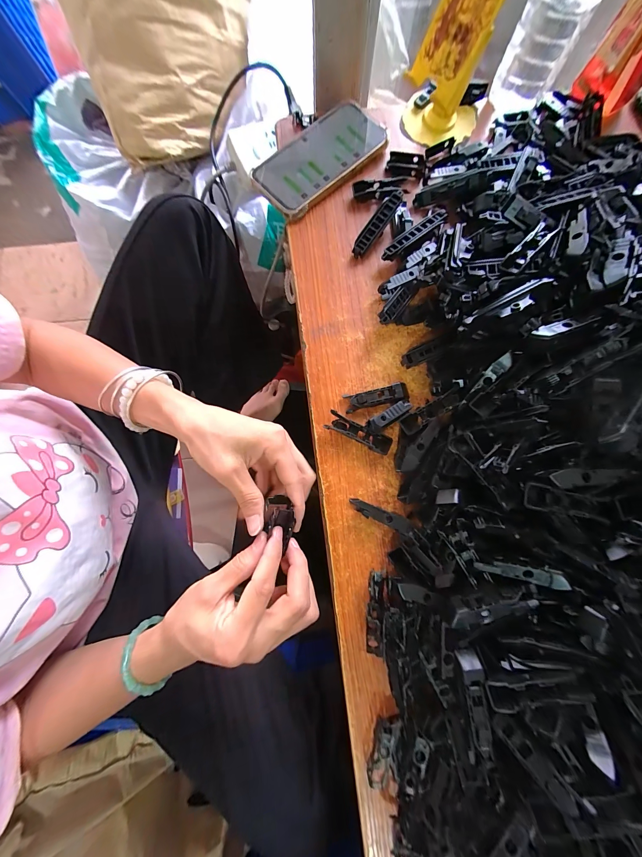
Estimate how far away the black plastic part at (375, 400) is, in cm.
30.8
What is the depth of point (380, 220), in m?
0.334
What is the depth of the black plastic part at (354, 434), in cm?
30.1
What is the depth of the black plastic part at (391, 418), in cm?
29.9
